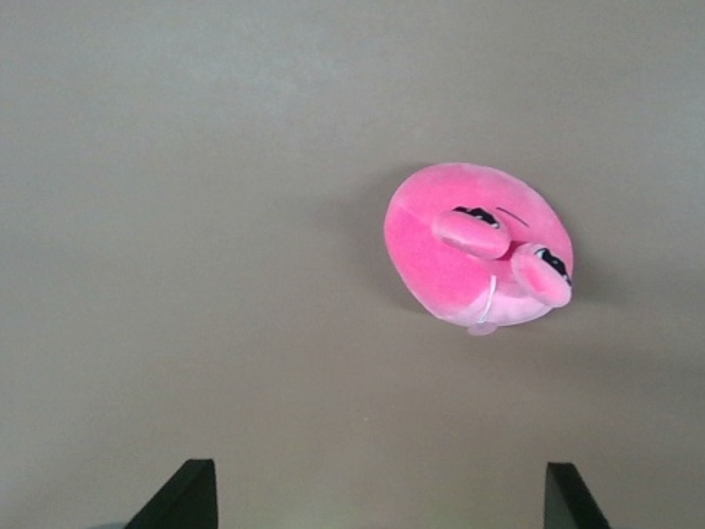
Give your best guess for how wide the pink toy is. 15.3 cm
